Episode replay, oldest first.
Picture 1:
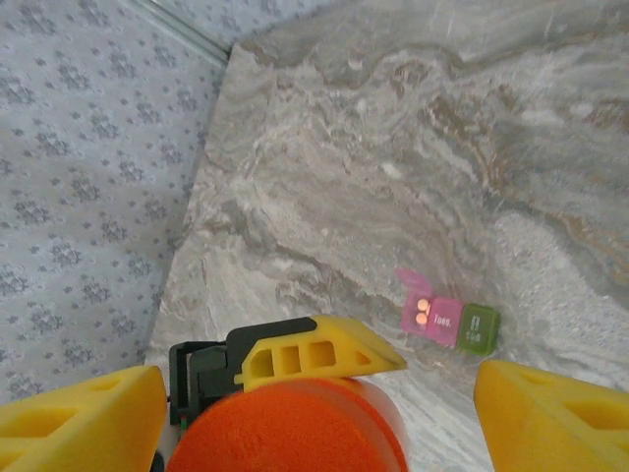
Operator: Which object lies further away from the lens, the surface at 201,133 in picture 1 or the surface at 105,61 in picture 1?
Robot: the surface at 201,133 in picture 1
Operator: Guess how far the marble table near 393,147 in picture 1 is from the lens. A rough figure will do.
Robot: 0.45 m
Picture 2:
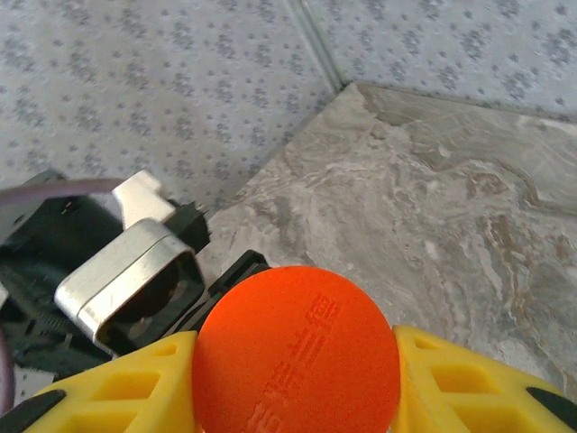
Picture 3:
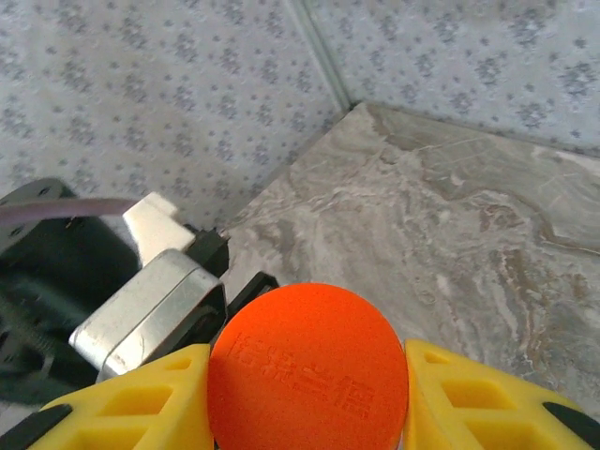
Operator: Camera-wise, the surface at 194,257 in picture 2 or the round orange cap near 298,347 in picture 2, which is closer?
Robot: the round orange cap near 298,347 in picture 2
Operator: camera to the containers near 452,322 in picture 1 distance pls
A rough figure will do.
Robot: 0.34 m
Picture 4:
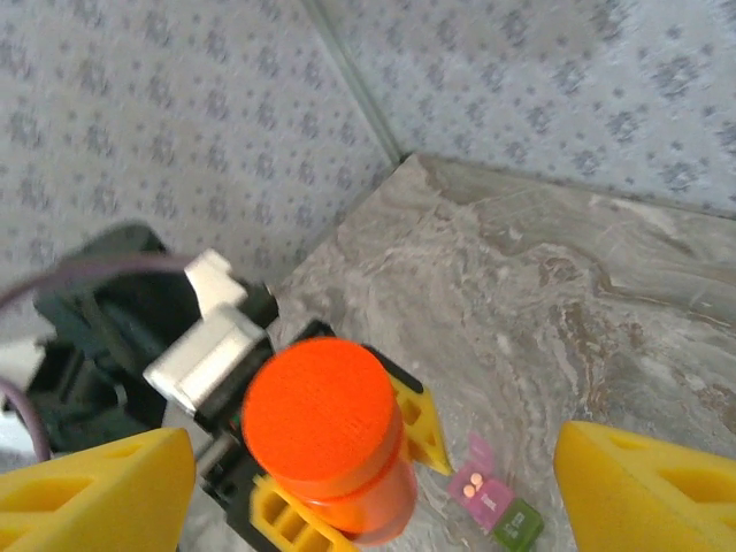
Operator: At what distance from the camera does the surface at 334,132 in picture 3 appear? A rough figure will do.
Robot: 0.79 m
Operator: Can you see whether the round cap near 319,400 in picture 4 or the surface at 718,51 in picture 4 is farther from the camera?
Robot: the surface at 718,51 in picture 4
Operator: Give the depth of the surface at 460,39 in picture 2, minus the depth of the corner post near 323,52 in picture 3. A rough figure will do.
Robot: -0.25 m
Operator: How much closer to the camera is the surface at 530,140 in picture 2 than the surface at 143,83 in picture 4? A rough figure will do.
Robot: 0.18 m
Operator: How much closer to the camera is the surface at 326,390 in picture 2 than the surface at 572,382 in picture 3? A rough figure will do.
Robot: 0.26 m
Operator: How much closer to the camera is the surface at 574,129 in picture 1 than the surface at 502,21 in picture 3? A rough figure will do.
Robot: 0.12 m
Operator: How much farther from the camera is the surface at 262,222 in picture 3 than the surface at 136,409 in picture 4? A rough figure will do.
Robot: 0.45 m
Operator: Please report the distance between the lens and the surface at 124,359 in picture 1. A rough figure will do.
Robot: 0.75 m
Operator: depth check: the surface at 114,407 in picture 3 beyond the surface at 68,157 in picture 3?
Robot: nope
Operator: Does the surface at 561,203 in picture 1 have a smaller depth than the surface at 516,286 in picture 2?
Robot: yep
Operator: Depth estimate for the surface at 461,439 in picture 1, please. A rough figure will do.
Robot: 0.34 m
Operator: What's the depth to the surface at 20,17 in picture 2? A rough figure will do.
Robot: 0.54 m
